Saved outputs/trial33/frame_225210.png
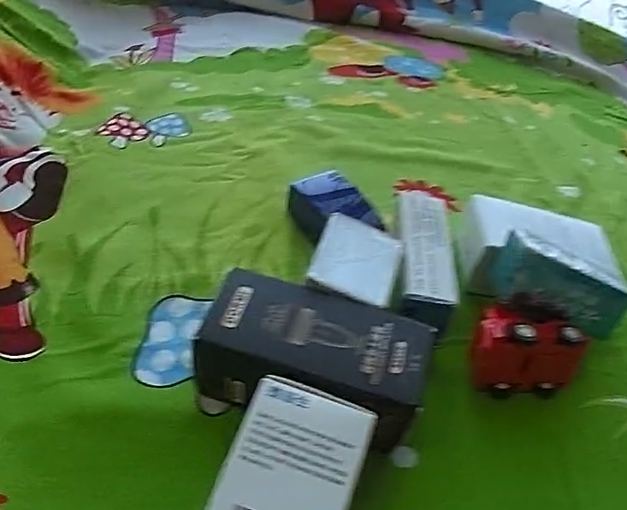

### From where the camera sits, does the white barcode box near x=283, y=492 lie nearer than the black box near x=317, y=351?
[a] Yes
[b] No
[a]

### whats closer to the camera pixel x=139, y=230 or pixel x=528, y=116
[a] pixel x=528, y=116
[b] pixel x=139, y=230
[b]

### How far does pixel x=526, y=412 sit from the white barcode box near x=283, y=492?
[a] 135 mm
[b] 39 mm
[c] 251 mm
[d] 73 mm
[a]

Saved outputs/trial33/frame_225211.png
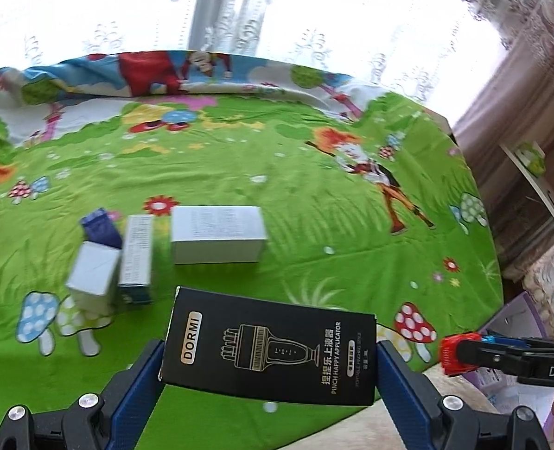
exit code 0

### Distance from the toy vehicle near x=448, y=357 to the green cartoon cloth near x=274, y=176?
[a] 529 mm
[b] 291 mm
[b]

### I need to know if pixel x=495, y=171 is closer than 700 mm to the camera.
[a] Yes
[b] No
[b]

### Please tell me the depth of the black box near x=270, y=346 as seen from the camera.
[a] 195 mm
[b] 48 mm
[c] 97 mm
[c]

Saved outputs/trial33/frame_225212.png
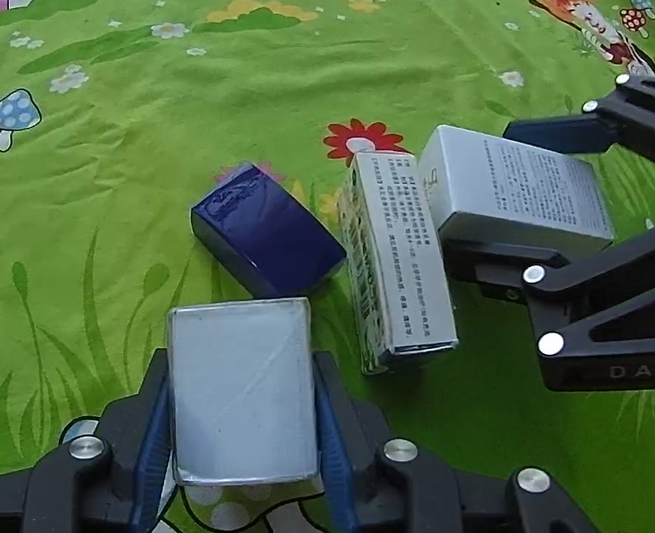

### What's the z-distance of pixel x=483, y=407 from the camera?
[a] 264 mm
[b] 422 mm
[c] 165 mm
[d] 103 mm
[c]

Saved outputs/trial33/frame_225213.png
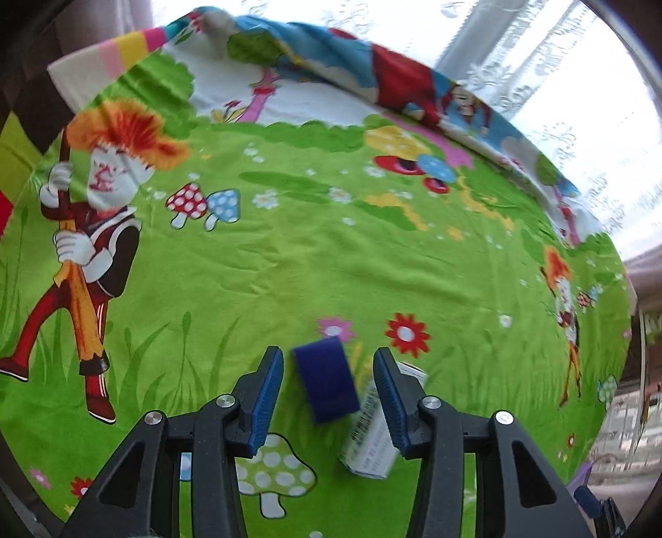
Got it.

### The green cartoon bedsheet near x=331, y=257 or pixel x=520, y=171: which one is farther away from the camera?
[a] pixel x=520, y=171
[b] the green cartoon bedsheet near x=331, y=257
[a]

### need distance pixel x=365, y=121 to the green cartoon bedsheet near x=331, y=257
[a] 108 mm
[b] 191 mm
[b]

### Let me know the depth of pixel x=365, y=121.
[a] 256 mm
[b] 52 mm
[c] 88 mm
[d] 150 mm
[a]

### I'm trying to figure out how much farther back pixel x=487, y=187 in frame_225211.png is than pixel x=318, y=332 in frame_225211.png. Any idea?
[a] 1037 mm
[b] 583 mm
[a]

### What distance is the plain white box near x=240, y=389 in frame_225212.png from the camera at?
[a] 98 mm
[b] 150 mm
[a]

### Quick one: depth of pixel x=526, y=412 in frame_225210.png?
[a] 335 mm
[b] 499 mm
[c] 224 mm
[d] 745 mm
[c]

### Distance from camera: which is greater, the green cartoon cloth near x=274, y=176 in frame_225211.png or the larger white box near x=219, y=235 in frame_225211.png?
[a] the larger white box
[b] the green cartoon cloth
[b]

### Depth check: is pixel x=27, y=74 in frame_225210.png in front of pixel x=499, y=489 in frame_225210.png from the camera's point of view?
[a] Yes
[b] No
[b]

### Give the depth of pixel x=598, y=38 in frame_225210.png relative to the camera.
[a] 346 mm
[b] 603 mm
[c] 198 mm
[b]

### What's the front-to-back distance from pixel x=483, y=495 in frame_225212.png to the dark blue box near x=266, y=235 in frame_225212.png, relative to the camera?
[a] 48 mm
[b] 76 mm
[b]

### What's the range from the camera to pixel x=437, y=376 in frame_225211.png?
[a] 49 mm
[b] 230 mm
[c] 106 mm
[b]

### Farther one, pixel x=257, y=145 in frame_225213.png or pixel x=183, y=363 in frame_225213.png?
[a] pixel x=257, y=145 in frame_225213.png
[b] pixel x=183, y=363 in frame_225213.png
[a]

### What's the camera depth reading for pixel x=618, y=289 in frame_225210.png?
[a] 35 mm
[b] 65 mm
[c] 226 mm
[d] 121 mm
[c]

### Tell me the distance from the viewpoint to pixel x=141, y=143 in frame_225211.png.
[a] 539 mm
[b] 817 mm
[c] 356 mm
[c]

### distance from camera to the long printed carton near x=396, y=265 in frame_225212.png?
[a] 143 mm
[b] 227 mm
[a]

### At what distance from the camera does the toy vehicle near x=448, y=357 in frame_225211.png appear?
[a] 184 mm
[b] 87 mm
[a]

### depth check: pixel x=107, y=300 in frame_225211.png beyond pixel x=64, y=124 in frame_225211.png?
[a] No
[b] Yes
[a]

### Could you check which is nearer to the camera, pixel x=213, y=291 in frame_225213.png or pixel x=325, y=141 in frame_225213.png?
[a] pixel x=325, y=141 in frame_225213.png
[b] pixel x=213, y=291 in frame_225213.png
[b]

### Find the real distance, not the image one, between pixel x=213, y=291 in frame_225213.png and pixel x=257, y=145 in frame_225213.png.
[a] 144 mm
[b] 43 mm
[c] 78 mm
[a]

